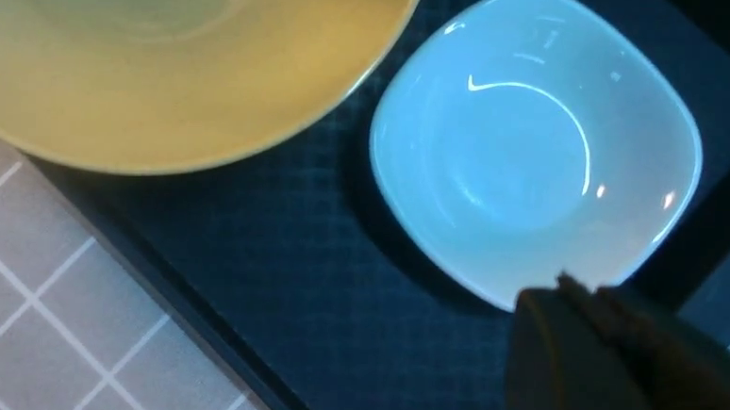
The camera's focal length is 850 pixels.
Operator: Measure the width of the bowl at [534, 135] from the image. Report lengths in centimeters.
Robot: Approximately 12.9 centimetres
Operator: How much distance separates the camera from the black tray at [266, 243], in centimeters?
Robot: Approximately 38.5 centimetres
